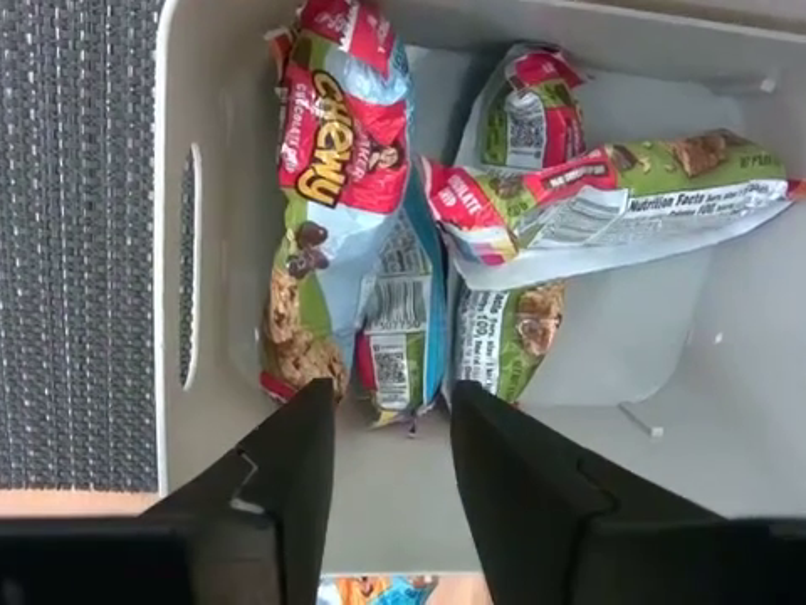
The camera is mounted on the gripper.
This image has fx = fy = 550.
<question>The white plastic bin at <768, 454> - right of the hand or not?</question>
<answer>Yep.</answer>
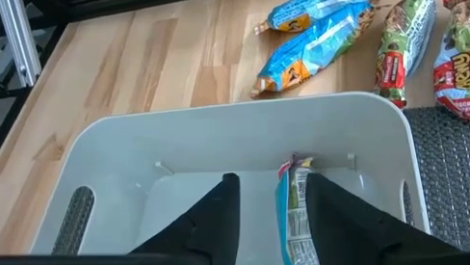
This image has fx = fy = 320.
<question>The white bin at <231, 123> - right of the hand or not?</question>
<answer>Nope.</answer>
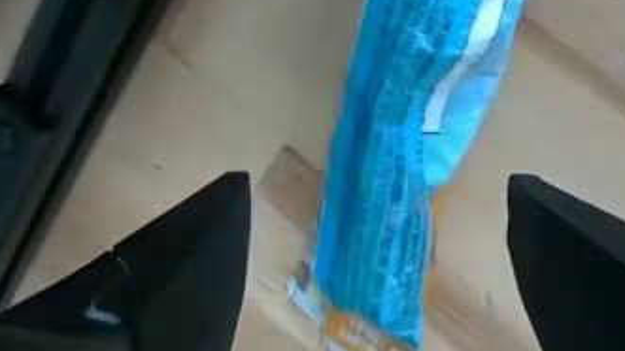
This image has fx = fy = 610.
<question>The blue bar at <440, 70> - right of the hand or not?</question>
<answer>Yep.</answer>
